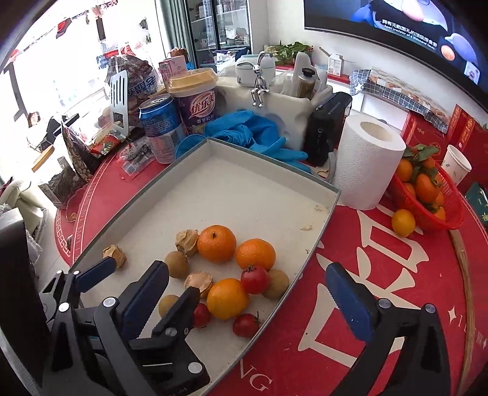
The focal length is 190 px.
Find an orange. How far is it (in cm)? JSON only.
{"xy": [255, 252], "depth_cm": 15.7}
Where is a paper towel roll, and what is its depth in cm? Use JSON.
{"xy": [370, 151], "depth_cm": 15.3}
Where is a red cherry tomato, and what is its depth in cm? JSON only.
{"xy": [255, 279], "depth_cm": 13.6}
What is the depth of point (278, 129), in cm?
25.9
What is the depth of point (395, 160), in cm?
14.9
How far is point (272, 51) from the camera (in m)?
1.377
